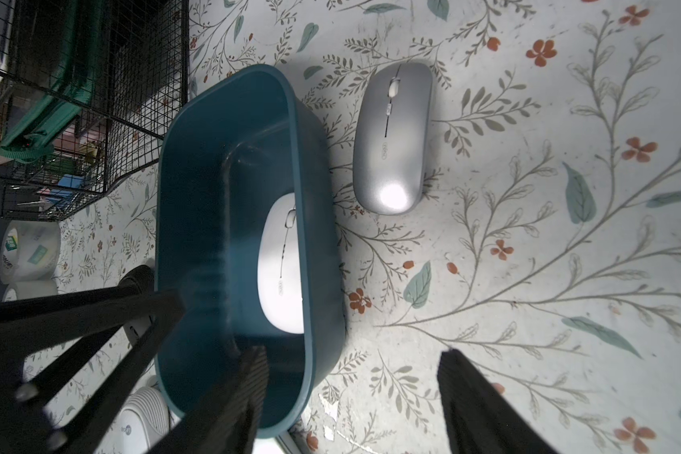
(1) What's the left-right and up-down distance between where the gripper is pointing and the grey mouse at (391, 130)?
Solution: Right 25mm, up 48mm
(2) What lateral offset separates the white mouse at (279, 283) from the gripper's fingertips?
Solution: Left 61mm
(3) Give me the range from the camera to the white mouse at (279, 283).
Solution: 216mm
(4) How much more must the gripper move forward for its fingers to be level with the grey mouse at (391, 130)?
Solution: 137mm
